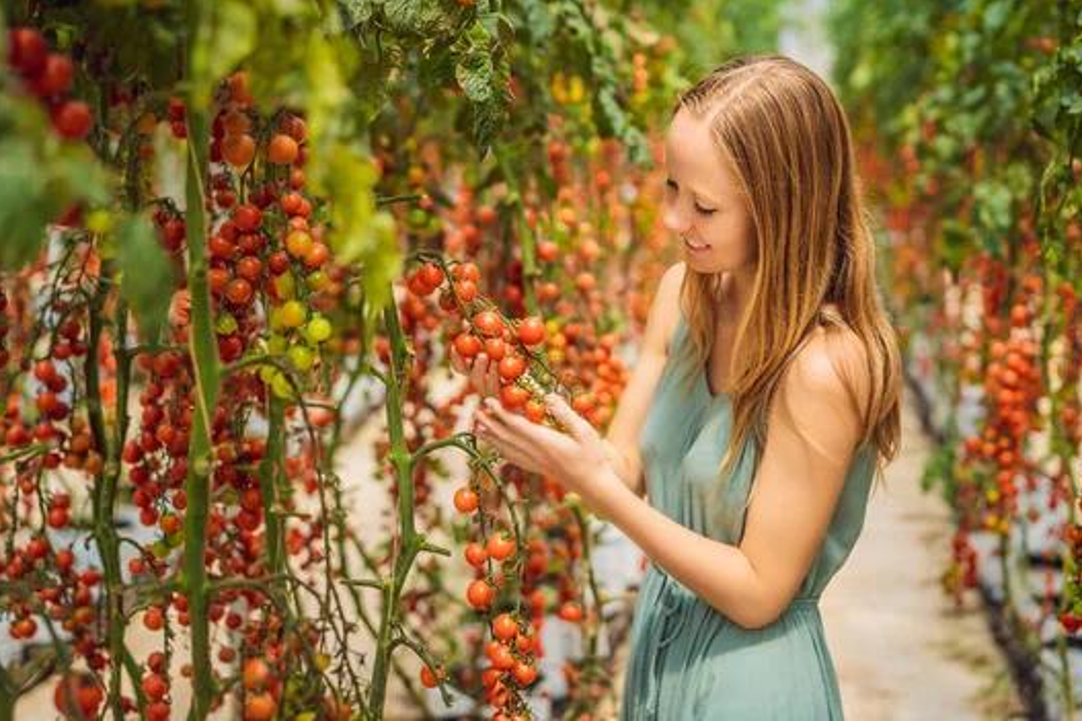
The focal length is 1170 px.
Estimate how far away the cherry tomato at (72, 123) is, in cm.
60.2
